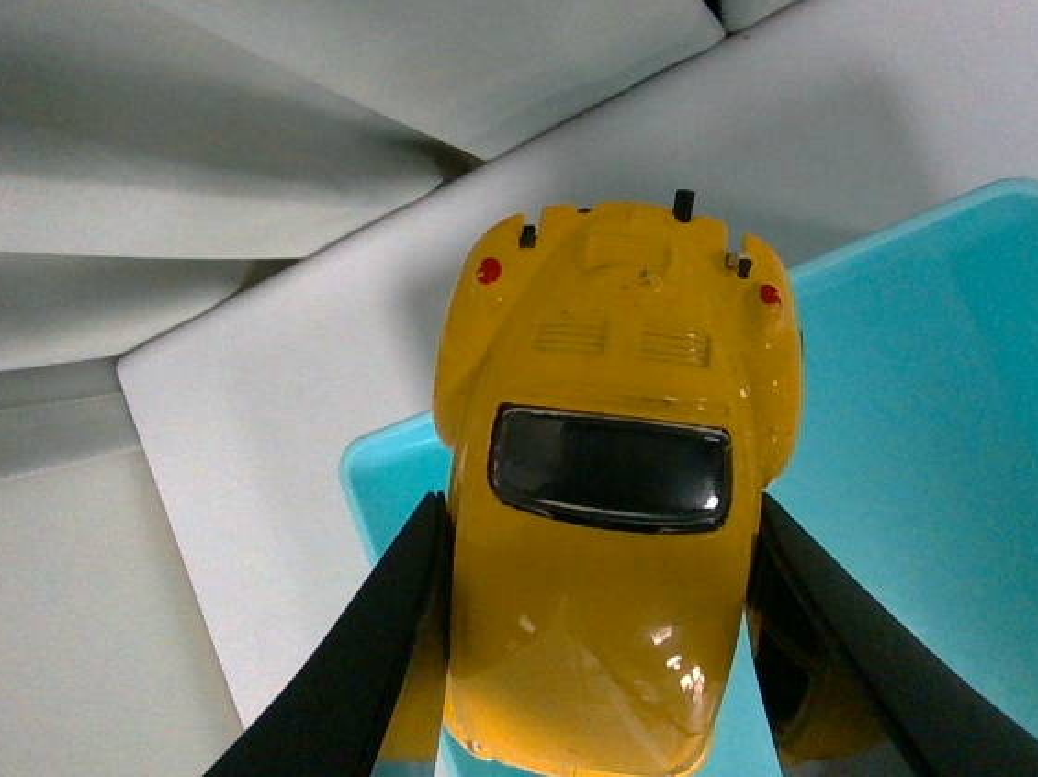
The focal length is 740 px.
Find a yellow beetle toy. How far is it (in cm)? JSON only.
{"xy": [612, 504], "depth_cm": 8.1}
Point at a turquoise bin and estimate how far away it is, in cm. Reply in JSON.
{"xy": [921, 428], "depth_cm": 29.2}
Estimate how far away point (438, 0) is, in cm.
16.4
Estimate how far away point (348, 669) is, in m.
0.067
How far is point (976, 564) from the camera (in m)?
0.289
